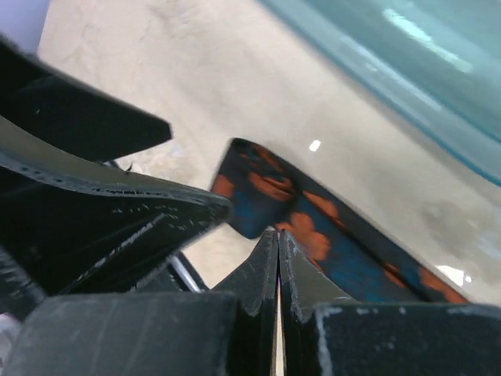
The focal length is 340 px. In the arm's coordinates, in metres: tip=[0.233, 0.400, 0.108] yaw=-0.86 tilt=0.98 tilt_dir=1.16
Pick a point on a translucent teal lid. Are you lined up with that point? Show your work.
Translucent teal lid: at (457, 56)
Where the gripper would land if lowered straight down: (352, 220)
Offset right in the image ≈ 0.062 m
Offset up in the image ≈ 0.095 m
Image right, in the arm's axes = (cos(yaw), sin(yaw)) = (cos(-0.86), sin(-0.86)) = (0.652, -0.758)
Image up, in the arm's axes = (-sin(yaw), cos(yaw)) = (0.758, 0.652)
Move = offset right · image right + offset up · image up = 0.062 · (0.652, -0.758) + 0.095 · (0.758, 0.652) = (0.112, 0.015) m
New position = tip + move = (0.233, 0.400) + (0.112, 0.015) = (0.345, 0.415) m
Length of the move = √(0.112² + 0.015²) = 0.113 m
Lined up (within 0.02 m)? 0.113 ≥ 0.02, so no
